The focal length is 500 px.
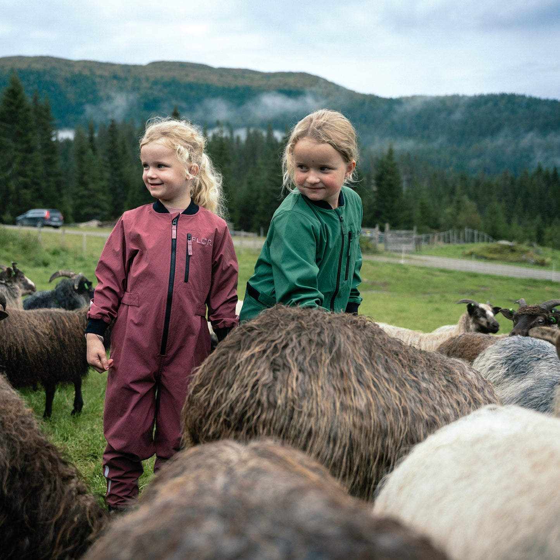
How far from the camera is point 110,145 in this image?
67750 mm

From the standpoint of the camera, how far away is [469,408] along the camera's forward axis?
2.13 meters

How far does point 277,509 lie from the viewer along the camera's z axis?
1.00 meters

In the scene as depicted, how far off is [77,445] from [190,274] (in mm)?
2770

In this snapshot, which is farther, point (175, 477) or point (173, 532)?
point (175, 477)

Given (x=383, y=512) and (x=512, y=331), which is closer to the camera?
(x=383, y=512)

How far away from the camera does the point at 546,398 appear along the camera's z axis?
368cm

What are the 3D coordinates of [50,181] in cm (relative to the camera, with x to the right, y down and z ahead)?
(-2643, -1134, 5812)

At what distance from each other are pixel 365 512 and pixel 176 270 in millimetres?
2173

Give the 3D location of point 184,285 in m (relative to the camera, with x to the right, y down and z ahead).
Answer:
(-0.57, 0.03, 3.03)

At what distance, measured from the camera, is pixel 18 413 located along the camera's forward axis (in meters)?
2.44

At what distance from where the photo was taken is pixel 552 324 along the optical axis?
6.37 meters

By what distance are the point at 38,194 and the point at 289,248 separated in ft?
199

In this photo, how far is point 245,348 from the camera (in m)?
2.06

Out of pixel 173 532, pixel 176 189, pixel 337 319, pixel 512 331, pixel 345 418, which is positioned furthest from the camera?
pixel 512 331

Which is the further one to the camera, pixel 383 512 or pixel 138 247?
pixel 138 247

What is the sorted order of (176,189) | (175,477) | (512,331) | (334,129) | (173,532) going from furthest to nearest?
(512,331) → (176,189) → (334,129) → (175,477) → (173,532)

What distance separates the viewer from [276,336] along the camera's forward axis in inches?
81.4

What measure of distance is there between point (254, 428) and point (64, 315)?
5.23 metres

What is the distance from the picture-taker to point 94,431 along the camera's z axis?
17.3 ft

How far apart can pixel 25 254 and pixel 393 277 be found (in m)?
16.9

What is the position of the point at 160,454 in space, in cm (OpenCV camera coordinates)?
(-73, 106, 307)

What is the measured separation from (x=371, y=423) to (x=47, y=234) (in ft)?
101
